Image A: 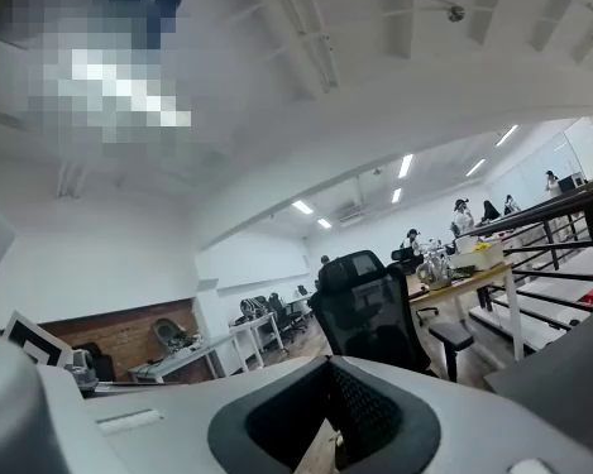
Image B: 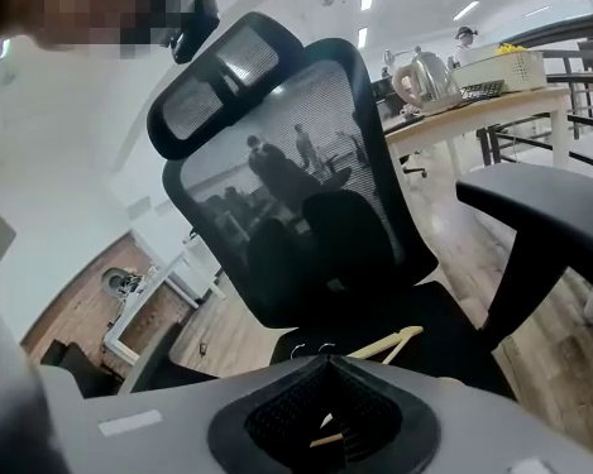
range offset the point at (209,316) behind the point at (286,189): 1.76 meters.
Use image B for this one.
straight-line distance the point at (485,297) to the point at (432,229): 0.66 meters.
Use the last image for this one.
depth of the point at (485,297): 0.57 meters.
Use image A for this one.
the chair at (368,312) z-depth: 0.87 meters.
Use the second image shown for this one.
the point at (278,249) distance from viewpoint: 0.43 meters.
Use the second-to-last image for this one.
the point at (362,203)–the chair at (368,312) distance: 4.80 meters.
